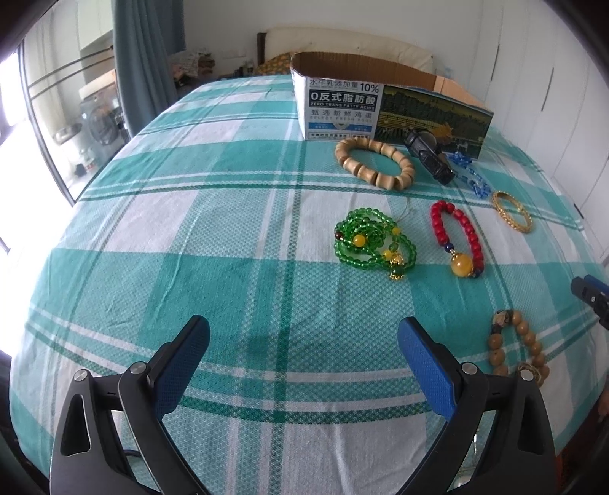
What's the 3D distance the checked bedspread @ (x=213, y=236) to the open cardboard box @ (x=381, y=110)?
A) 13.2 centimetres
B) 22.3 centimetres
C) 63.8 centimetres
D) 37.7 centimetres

B) 22.3 centimetres

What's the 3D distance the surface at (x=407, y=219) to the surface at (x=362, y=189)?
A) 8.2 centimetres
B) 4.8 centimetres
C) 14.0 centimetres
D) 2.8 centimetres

B) 4.8 centimetres

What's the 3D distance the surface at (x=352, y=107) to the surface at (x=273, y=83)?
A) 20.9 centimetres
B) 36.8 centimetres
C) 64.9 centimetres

B) 36.8 centimetres

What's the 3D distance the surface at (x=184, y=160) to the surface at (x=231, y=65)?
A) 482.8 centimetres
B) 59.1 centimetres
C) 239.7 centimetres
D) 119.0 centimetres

C) 239.7 centimetres

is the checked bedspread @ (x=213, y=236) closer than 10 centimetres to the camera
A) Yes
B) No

B) No

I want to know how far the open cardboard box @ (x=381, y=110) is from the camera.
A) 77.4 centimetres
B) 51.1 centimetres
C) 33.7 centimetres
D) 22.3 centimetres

D) 22.3 centimetres

